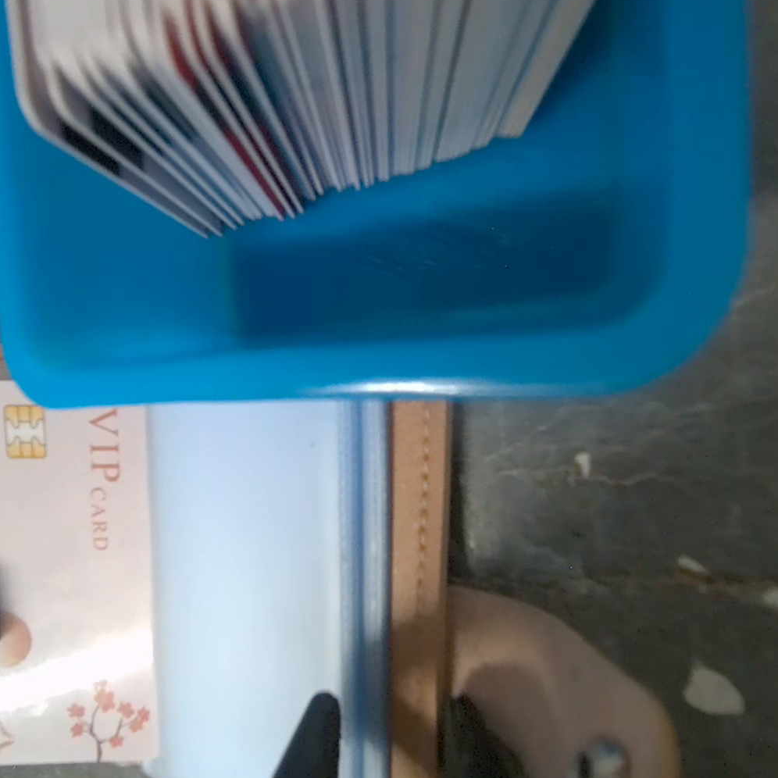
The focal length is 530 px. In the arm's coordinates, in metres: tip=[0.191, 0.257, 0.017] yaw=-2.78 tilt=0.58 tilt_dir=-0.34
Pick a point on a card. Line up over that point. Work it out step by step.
Card: at (26, 483)
Spot straight below the gripper: (405, 714)
Offset right in the picture ≈ -0.089 m
Offset up in the picture ≈ 0.035 m
Picture right, in the arm's axes = (cos(yaw), sin(yaw)) = (cos(-2.78), sin(-2.78)) = (-0.935, -0.354)
Picture up, in the arm's axes = (-sin(yaw), cos(yaw)) = (0.354, -0.935)
Move = offset right × picture right + offset up × picture up = -0.089 × (-0.935, -0.354) + 0.035 × (0.354, -0.935) = (0.096, -0.001) m
Target = tip + move = (0.191, 0.257) + (0.096, -0.001) = (0.287, 0.256) m
Length of the move = √(0.096² + (-0.001)²) = 0.096 m
Lined up before moving (within 0.02 m)? 0.096 ≥ 0.02, so no
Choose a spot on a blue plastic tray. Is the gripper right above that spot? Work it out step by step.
Blue plastic tray: at (530, 271)
Spot straight below the gripper: (405, 714)
Offset right in the picture ≈ 0.020 m
Offset up in the picture ≈ 0.075 m
Picture right, in the arm's axes = (cos(yaw), sin(yaw)) = (cos(-2.78), sin(-2.78)) = (-0.935, -0.354)
Picture up, in the arm's axes = (-sin(yaw), cos(yaw)) = (0.354, -0.935)
Move = offset right × picture right + offset up × picture up = 0.020 × (-0.935, -0.354) + 0.075 × (0.354, -0.935) = (0.008, -0.077) m
Target = tip + move = (0.191, 0.257) + (0.008, -0.077) = (0.199, 0.180) m
Length of the move = √(0.008² + (-0.077)²) = 0.077 m
Lined up (within 0.02 m)? 0.077 ≥ 0.02, so no
